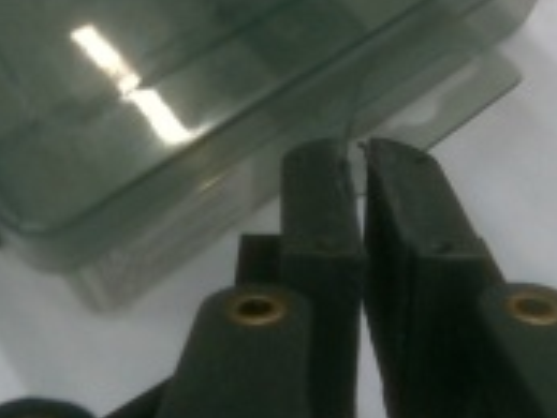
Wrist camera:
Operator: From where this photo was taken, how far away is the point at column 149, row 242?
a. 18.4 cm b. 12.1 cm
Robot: b
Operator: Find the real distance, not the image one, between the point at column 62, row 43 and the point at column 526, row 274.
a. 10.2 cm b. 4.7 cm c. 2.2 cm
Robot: a
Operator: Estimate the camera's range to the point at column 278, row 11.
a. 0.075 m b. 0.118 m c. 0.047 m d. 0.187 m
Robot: b
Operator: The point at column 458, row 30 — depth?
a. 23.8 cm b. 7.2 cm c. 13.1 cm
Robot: c
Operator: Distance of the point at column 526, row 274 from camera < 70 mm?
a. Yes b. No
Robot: b
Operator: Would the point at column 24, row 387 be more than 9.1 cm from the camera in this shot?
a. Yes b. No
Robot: a
